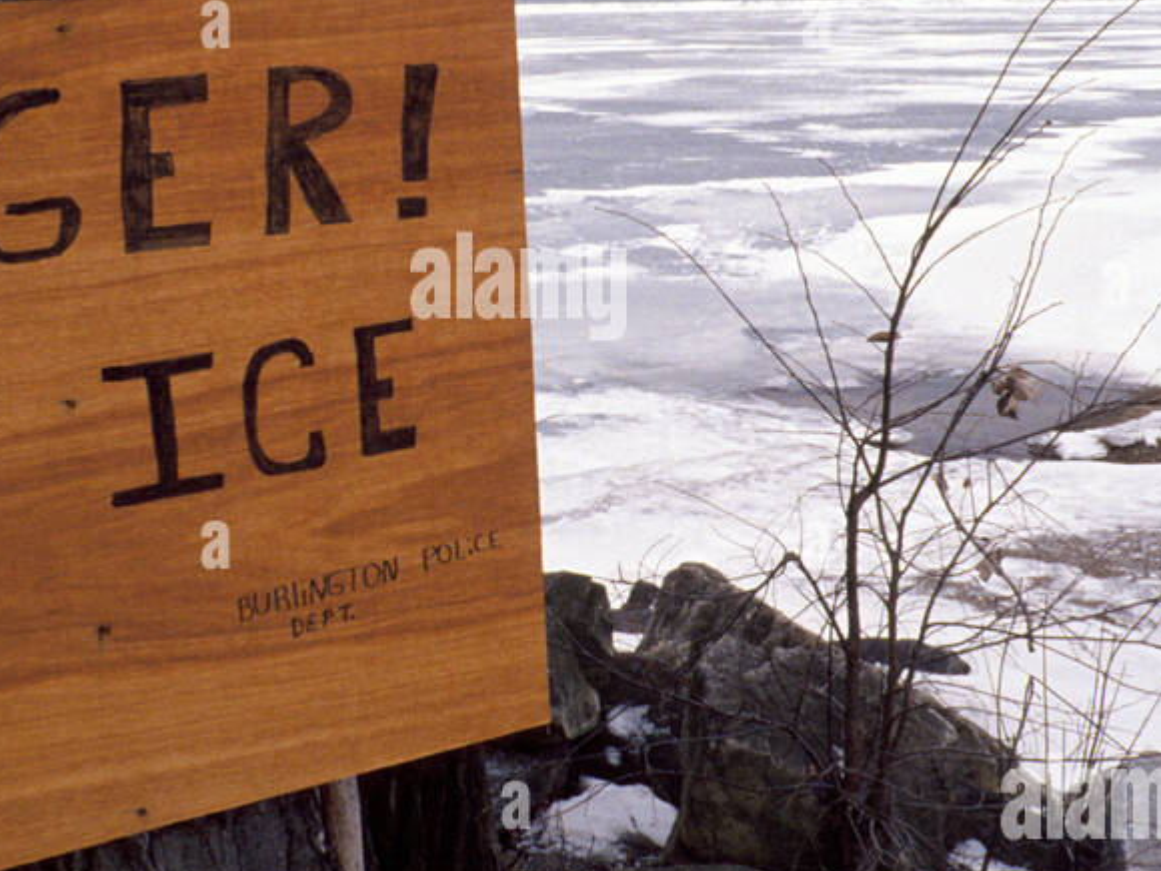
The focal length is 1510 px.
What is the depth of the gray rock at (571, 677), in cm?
413.7
